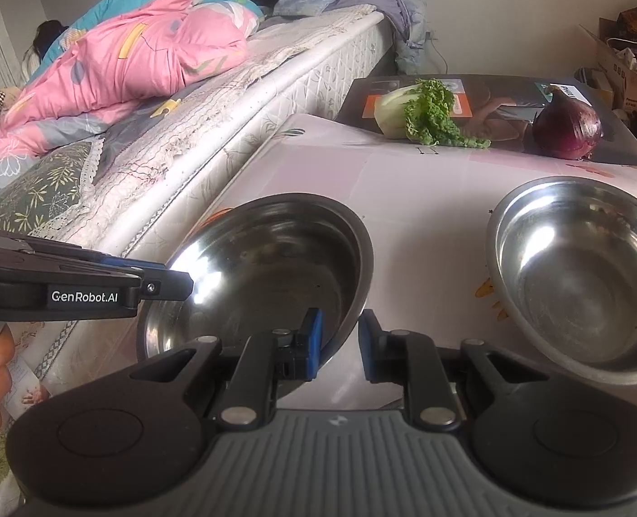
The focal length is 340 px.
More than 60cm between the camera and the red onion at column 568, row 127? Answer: no
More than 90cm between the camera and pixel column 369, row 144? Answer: no
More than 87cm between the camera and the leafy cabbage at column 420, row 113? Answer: no
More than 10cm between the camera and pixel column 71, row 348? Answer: yes
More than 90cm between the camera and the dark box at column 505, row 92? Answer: no
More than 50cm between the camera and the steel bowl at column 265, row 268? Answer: no
